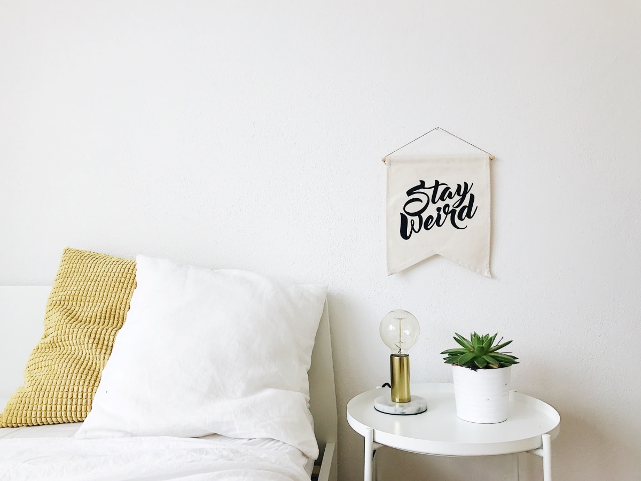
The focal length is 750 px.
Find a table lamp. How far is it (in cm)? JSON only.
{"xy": [399, 345], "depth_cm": 171.2}
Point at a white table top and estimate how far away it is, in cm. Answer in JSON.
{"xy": [451, 427], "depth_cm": 157.8}
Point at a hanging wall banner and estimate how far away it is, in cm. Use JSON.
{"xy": [439, 210], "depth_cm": 185.1}
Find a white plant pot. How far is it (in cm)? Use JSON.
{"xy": [481, 394], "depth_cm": 159.8}
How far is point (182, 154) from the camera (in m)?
1.947
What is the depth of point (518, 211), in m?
1.835
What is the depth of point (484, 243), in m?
1.830
